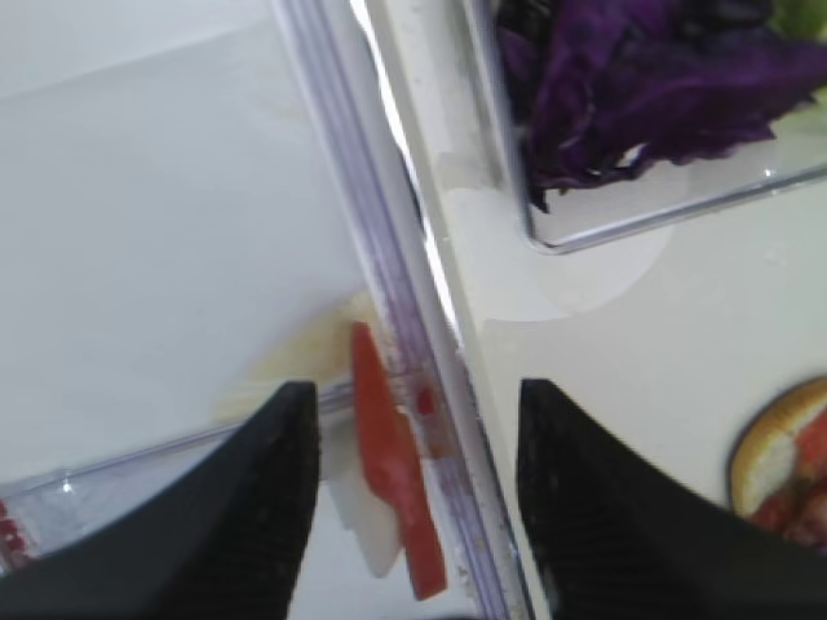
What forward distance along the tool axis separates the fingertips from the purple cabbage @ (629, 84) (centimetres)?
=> 8.5
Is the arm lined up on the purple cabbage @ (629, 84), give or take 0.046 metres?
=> no
